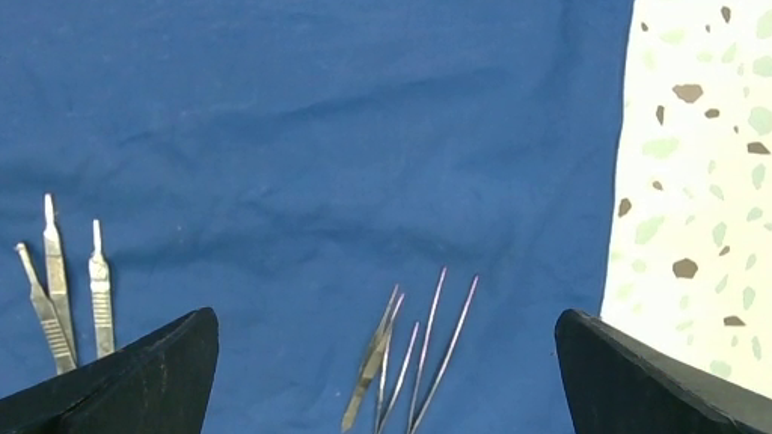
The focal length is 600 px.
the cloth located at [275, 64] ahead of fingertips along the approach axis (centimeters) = 19.5
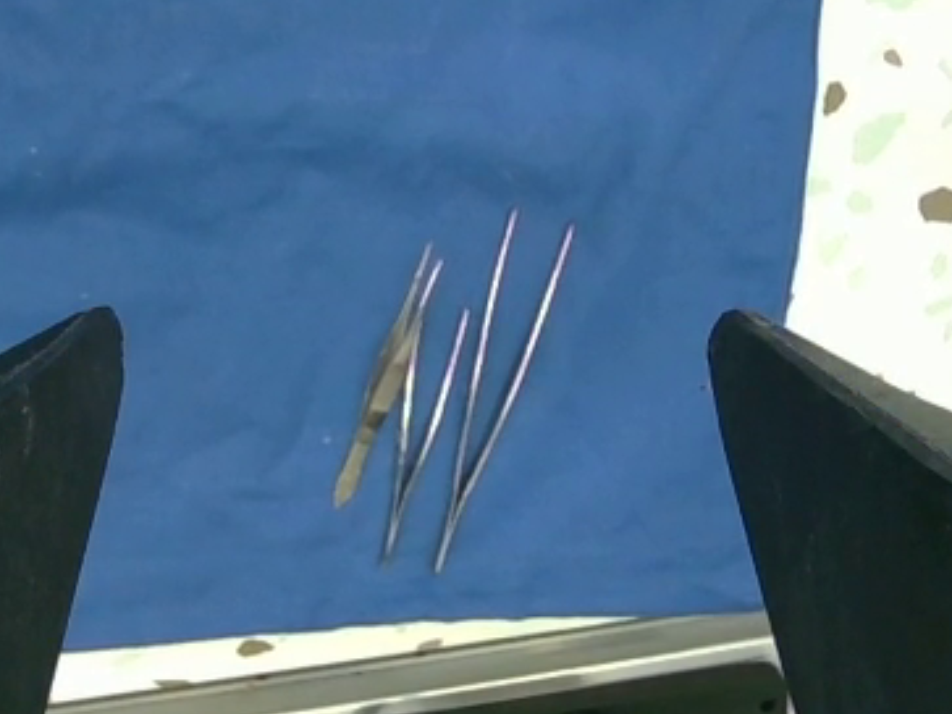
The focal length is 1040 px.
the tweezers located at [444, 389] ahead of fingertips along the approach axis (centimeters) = 10.1
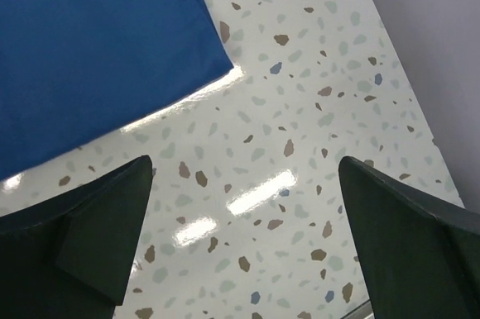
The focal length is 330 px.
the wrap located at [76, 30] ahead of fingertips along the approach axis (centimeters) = 23.3
